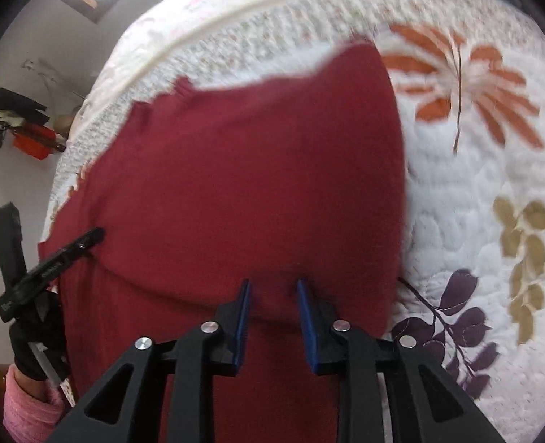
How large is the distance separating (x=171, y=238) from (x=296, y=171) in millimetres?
105

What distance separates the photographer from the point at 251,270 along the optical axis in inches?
4.98

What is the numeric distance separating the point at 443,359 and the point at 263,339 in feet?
0.332

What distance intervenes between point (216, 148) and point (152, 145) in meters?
0.105

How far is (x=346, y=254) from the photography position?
0.103 metres

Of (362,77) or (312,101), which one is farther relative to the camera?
(312,101)

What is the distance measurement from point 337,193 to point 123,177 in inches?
9.65

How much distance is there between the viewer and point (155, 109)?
0.235 meters

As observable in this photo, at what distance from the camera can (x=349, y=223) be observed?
0.105 metres

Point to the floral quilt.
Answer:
[473, 206]

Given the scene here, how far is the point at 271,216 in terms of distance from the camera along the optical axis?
128mm

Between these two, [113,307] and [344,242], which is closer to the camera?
[344,242]

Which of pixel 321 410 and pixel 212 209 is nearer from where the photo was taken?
pixel 321 410

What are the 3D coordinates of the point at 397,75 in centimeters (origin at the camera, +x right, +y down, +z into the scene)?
(9.6, -11.4, 12.4)

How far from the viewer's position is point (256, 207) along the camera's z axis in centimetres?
13.4

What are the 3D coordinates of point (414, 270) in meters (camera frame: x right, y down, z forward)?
(0.071, 0.024, 0.093)

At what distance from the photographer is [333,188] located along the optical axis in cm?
11.2

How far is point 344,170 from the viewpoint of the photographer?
4.31 inches
